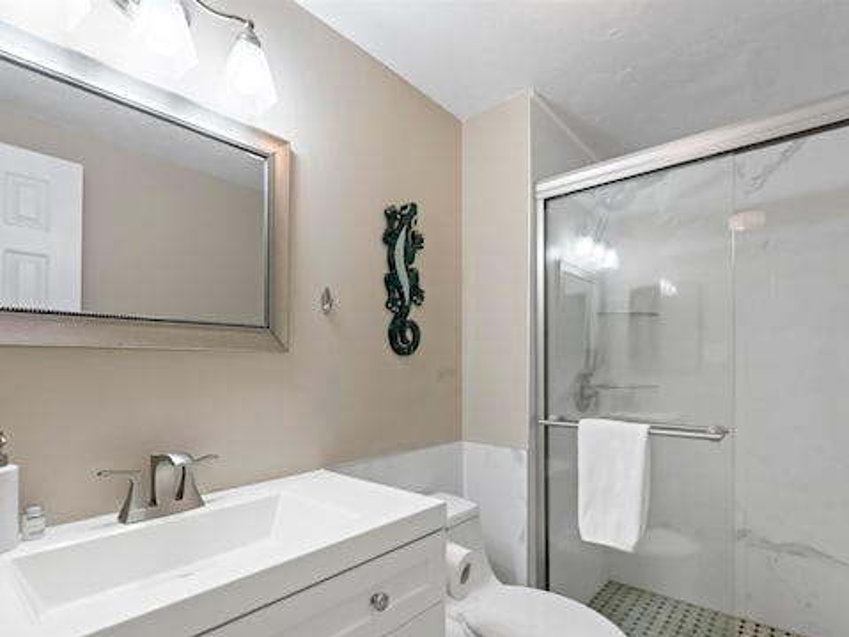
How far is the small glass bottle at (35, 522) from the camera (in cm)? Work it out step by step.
Endpoints: (34, 504), (34, 539)
Real span: about 6.5 cm
Span in the image = 539 - 504 = 35 px
Focal length: about 460 px
Distance from the camera = focal length * real span / span in the image = 460 * 6.5 / 35 = 85.4 cm
